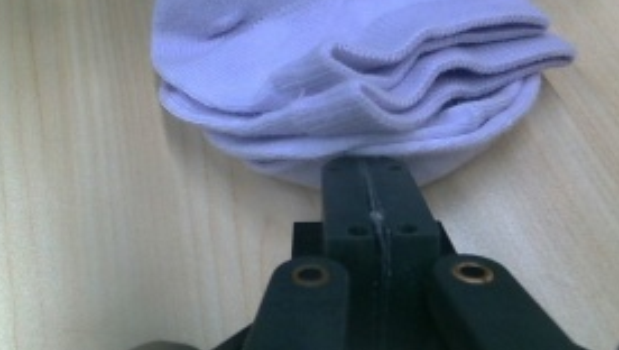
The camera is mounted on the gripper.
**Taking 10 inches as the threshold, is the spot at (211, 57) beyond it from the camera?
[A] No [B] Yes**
A

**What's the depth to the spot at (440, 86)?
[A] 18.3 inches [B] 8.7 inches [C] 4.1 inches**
C

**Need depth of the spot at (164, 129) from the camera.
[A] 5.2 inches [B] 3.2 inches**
A

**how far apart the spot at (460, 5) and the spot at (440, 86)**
0.9 inches

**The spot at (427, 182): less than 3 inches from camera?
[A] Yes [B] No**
B

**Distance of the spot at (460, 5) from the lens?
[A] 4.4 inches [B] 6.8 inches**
A

